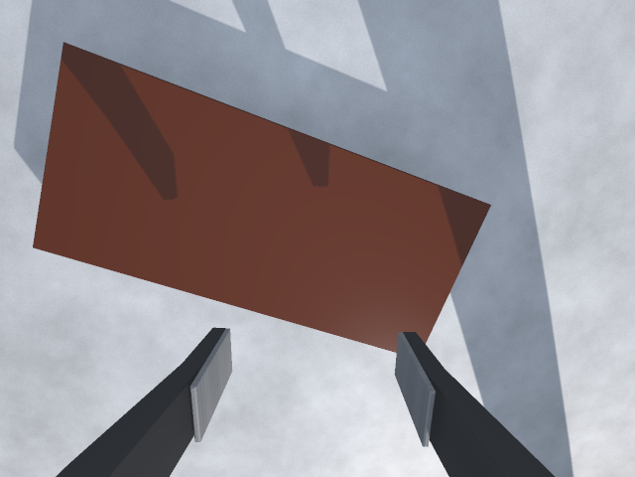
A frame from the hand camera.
the box seen at (244, 208) depth (from camera) (mm): 150
point (484, 65) depth (from camera) (mm): 173
point (621, 238) depth (from camera) (mm): 204
point (346, 325) depth (from camera) (mm): 169
point (223, 312) depth (from camera) (mm): 199
